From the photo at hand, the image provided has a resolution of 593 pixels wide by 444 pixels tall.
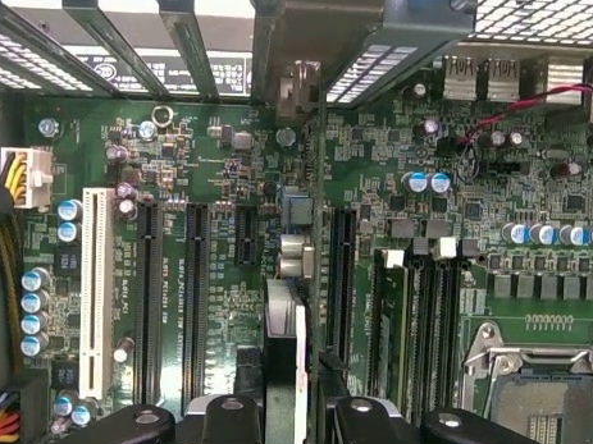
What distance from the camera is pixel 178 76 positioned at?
0.174 meters

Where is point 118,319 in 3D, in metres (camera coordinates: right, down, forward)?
(-0.076, 0.042, 0.211)

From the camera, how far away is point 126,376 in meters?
0.212

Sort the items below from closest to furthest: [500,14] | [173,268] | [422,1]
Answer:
1. [422,1]
2. [500,14]
3. [173,268]

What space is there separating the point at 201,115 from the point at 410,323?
0.417 feet

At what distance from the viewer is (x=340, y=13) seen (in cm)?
10.4

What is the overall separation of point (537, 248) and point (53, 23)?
0.209 m

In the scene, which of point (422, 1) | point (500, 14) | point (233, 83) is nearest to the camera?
point (422, 1)

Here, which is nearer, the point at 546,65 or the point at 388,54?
the point at 388,54

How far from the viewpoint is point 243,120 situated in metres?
0.214

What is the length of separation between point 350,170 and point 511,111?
0.073m

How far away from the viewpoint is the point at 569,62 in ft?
0.640

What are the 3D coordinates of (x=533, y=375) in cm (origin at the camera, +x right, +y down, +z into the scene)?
(10.5, 6.8, 23.1)

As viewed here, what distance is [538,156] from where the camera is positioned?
0.744 ft

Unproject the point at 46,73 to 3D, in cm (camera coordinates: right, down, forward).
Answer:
(-8.5, -5.1, 16.4)

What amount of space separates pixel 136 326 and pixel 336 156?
11.2cm

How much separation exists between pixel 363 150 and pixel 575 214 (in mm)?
100

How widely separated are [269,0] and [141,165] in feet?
0.406

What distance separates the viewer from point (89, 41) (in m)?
0.130

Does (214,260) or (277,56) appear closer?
(277,56)

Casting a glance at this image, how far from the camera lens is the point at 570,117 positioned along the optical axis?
0.209 metres

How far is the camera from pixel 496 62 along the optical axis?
0.203 metres

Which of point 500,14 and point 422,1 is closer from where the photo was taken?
point 422,1
